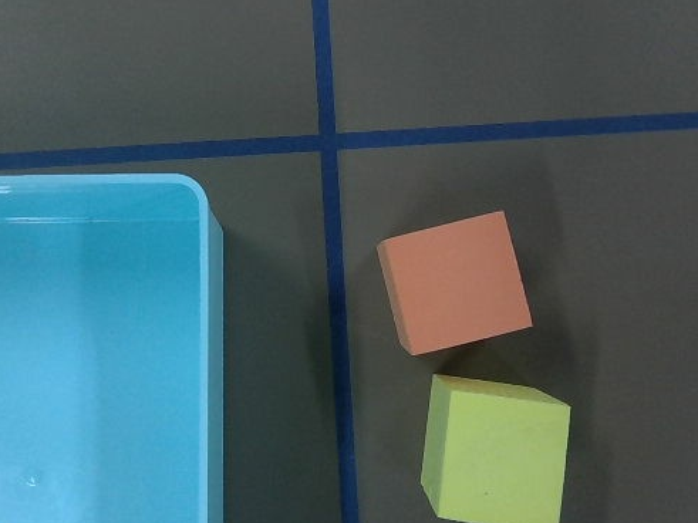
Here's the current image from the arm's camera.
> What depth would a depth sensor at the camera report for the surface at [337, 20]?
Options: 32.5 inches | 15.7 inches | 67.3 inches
15.7 inches
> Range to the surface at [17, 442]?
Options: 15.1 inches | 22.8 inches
15.1 inches
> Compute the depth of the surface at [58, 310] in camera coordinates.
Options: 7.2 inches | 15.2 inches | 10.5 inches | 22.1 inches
15.2 inches
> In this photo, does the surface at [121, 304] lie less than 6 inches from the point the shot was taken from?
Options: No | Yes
No
